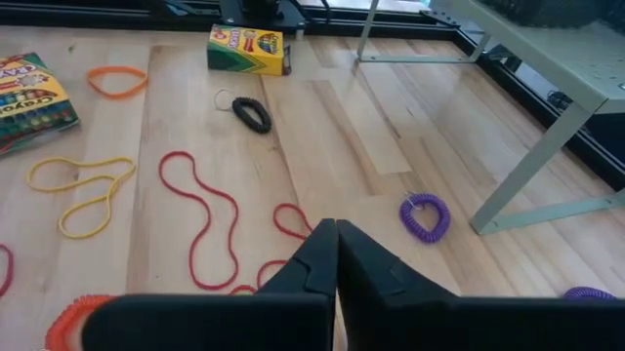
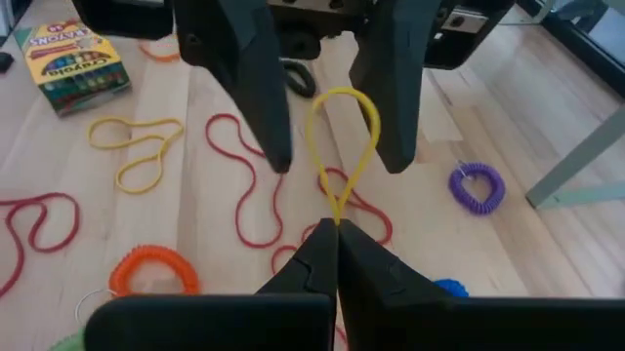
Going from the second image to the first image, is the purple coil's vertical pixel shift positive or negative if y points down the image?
positive
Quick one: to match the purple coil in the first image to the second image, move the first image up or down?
up
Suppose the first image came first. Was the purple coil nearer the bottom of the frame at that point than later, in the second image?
yes
